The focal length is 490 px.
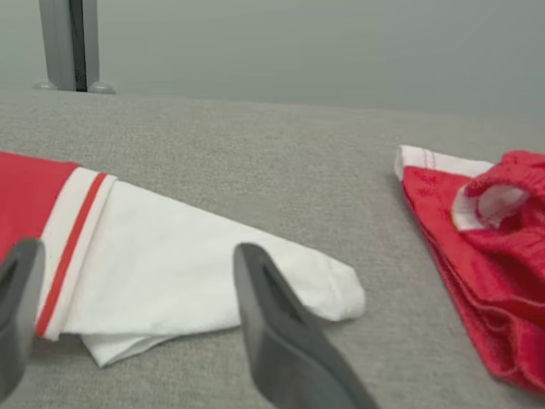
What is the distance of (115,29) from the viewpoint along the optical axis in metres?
0.590

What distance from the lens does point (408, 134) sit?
1.160ft

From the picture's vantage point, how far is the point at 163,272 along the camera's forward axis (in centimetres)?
17.5

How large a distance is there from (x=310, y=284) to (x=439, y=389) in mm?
54

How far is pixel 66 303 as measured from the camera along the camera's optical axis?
0.491ft

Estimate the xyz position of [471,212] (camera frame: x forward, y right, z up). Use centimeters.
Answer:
(25.2, 8.9, -0.4)

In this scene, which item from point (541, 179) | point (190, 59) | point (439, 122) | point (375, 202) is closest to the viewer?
point (541, 179)

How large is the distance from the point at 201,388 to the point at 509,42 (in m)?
0.648

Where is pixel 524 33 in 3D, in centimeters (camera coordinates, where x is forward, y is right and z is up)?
(66.8, 29.1, 20.2)

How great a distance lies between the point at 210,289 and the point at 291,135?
166mm

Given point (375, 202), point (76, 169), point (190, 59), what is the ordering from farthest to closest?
point (190, 59) → point (375, 202) → point (76, 169)

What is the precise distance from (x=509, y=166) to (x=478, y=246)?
38mm

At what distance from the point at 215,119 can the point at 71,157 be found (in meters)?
0.110

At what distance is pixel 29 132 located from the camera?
0.895ft

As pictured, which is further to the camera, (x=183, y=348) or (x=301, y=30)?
(x=301, y=30)

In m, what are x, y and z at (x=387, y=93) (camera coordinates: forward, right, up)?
(0.688, 0.142, 0.143)

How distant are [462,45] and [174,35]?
0.348 meters

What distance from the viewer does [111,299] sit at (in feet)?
0.528

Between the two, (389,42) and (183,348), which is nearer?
(183,348)

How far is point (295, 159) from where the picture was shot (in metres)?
0.293

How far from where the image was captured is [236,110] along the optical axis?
1.156 feet

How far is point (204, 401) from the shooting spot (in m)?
0.151
